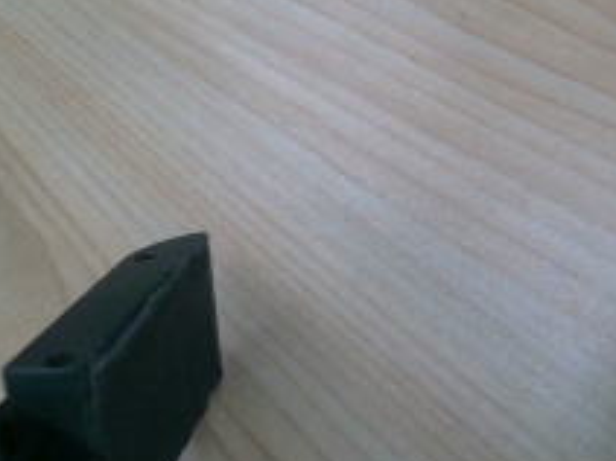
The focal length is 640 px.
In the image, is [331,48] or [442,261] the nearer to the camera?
[442,261]

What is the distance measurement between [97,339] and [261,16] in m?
0.099

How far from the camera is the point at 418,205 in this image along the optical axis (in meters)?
0.116

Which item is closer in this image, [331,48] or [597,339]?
[597,339]

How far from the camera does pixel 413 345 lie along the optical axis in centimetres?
10.3

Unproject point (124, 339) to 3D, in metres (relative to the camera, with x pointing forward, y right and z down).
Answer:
(0.066, -0.018, 0.011)

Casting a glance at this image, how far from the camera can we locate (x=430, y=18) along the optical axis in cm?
13.8

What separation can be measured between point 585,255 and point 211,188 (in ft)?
0.229

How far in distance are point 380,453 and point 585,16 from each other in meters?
0.104

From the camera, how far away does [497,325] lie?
4.06 inches

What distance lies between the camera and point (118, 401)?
2.52 inches

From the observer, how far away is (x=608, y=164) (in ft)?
0.377

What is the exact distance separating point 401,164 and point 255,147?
0.094 feet

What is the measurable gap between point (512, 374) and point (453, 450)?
0.015m

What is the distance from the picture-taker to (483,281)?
10.7 cm

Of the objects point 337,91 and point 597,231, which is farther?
point 337,91

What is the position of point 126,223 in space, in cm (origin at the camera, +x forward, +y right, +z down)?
(12.2, -3.2, -0.1)

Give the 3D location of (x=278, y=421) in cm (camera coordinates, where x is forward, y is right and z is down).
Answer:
(10.1, -0.4, 3.0)

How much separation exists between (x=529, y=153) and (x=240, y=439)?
0.240ft

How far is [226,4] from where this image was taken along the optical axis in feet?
0.482

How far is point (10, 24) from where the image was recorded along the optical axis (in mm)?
151
